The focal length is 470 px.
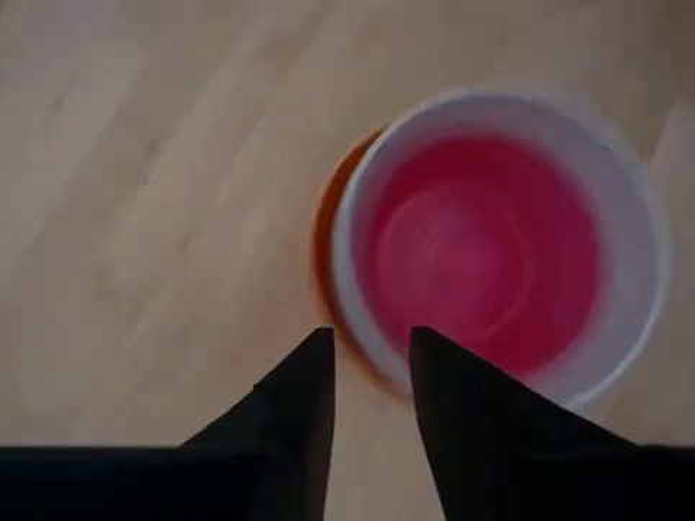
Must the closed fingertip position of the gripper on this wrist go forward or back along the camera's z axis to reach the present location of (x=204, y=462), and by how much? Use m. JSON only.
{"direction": "back", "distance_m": 0.076}

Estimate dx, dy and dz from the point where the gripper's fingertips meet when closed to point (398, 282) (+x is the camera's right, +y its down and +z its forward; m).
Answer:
(0.027, -0.006, 0.189)

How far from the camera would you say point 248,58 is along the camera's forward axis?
1.082 feet

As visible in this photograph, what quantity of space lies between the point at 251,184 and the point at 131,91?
0.10 meters

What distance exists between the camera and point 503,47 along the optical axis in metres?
0.36

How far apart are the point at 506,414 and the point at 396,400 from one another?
254 mm

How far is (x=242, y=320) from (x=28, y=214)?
156 millimetres

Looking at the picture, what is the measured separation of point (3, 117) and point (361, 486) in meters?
0.34

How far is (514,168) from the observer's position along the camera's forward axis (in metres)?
0.28

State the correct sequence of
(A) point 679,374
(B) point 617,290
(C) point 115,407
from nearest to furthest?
1. (B) point 617,290
2. (C) point 115,407
3. (A) point 679,374

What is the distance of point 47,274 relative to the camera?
0.29 meters

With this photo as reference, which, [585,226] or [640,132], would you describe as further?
[640,132]

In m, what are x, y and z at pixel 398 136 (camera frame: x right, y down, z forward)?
(0.025, -0.061, 0.233)

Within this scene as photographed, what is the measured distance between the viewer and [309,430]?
0.06m

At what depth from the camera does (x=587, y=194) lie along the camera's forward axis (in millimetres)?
256

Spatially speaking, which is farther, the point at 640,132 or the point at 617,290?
the point at 640,132

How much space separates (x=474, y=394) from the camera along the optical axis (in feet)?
0.23

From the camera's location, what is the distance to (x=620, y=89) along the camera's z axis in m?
0.36

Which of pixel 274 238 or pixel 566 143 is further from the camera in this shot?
pixel 274 238

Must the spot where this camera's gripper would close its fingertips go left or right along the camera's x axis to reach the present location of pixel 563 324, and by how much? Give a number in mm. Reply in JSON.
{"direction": "right", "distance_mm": 111}

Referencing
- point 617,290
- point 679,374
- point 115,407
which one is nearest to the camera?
point 617,290

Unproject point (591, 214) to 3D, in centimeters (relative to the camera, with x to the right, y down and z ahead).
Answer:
(13.0, -2.4, 25.6)

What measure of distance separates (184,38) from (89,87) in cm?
7.4

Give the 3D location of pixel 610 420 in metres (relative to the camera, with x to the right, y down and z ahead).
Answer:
(0.180, 0.110, 0.326)

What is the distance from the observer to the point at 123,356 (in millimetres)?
290

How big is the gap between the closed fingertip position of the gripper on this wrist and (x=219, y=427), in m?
0.05

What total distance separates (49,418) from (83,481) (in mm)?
307
